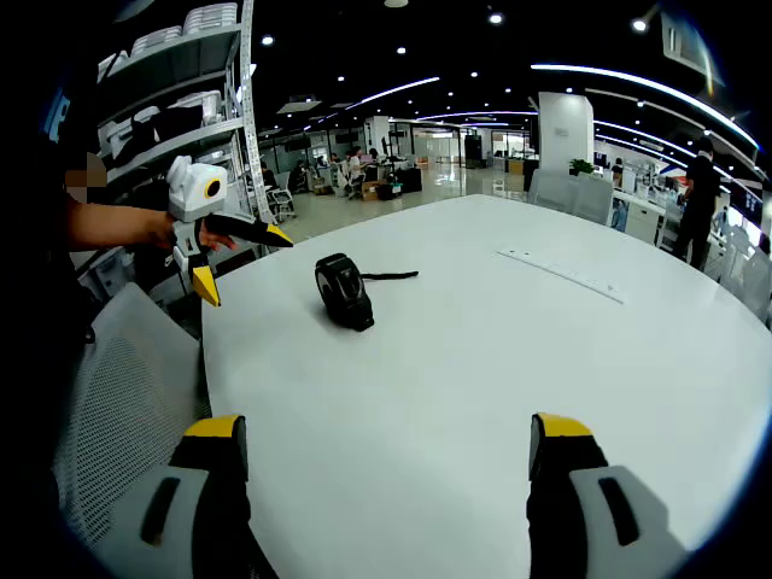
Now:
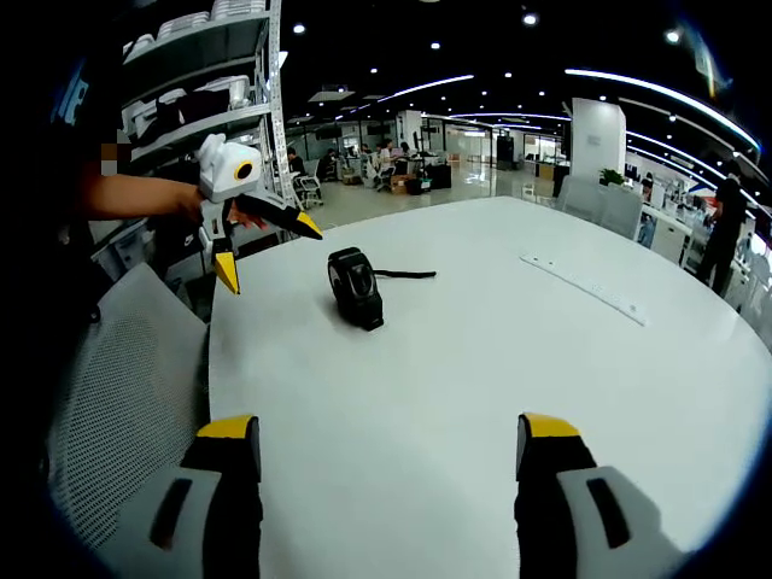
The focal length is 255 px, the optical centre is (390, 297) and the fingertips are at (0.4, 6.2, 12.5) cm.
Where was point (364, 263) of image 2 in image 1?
[352, 267]
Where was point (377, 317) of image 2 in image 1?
[368, 318]
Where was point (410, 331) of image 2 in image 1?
[399, 331]
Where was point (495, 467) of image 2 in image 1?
[498, 467]
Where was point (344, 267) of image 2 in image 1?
[332, 272]
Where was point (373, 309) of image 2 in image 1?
[363, 310]
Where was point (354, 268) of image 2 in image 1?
[342, 272]
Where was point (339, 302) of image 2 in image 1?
[328, 307]
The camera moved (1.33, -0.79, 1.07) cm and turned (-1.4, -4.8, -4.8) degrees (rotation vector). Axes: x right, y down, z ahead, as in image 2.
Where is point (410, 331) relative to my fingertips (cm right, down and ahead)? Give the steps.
Same point in image 1: (399, 331)
Lens distortion: small
Without the rotation = (399, 331) rotated by (1.4, 4.8, 4.8) degrees = (418, 326)
Shift in x = 418 - 410 = 8 px, too small to triangulate
Estimated depth: about 31.7 cm
Right of the camera = (x - centre x) * depth / focal length = (410 - 390) * 31.7 / 255 = 2.5 cm
Down from the camera = (y - centre y) * depth / focal length = (331 - 297) * 31.7 / 255 = 4.2 cm
From the fingertips = (right, down, depth) - fingertips = (2.5, 4.2, 31.7) - (0.4, 6.2, 12.5) = (2.1, -2.0, 19.2) cm
Between the fingers? no
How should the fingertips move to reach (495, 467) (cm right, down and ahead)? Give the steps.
Same point in image 1: (498, 467)
Lens distortion: too large to triangulate
Estimated depth: about 16.3 cm
Right of the camera: about 8.6 cm
Down from the camera: about 14.0 cm
From the fingertips = (right, down, depth) - fingertips = (8.6, 14.0, 16.3) - (0.4, 6.2, 12.5) = (8.2, 7.8, 3.8) cm
Between the fingers? no
